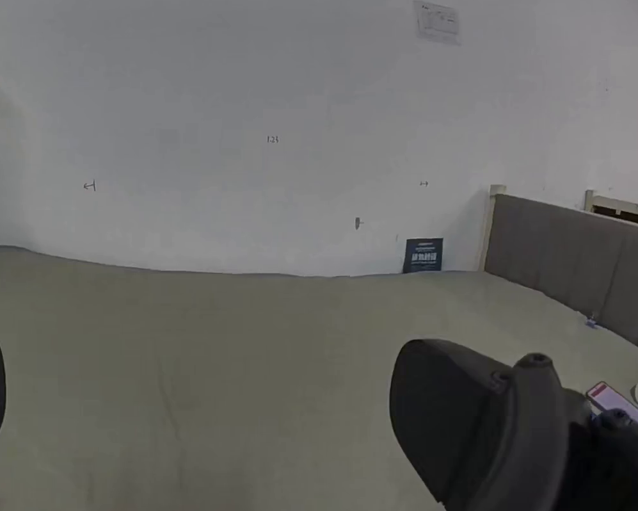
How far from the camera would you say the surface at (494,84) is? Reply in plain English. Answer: I'd estimate 138.1 cm.
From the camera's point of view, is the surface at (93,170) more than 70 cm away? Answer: yes
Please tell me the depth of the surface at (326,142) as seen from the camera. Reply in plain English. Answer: 124.0 cm, roughly.
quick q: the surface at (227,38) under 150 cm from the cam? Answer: yes
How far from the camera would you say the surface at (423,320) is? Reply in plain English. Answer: It's roughly 100.8 cm from the lens.
